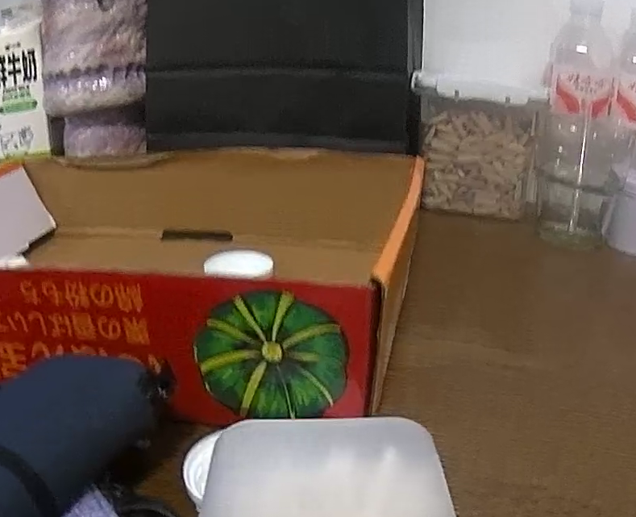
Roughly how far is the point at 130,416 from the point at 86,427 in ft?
0.058

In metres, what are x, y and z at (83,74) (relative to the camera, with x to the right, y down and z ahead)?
(-0.239, -0.204, 0.577)

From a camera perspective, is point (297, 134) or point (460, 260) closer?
point (460, 260)

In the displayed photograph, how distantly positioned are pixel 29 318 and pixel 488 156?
0.412 metres

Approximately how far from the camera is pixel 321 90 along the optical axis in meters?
0.538

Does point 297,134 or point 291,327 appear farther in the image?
point 297,134

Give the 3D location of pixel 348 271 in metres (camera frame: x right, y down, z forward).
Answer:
(0.020, 0.009, 0.405)

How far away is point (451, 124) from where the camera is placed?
52.2 cm

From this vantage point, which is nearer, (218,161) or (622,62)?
(218,161)

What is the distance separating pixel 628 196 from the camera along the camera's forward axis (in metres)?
0.473

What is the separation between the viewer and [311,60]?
0.532 metres

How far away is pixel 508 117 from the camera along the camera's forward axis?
0.505 m

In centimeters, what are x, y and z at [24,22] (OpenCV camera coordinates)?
(-33.8, -30.3, 61.8)

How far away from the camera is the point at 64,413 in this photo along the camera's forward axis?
0.183m

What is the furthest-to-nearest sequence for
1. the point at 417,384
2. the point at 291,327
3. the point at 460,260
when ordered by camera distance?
1. the point at 460,260
2. the point at 417,384
3. the point at 291,327

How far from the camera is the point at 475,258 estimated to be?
0.443 metres

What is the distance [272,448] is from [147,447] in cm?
13.0

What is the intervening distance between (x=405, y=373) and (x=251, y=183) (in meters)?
0.214

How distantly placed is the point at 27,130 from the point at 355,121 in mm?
393

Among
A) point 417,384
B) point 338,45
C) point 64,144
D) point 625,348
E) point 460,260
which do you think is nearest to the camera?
point 417,384

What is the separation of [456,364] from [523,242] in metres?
0.223

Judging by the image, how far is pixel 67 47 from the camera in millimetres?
568

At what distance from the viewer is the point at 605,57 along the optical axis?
52.2cm
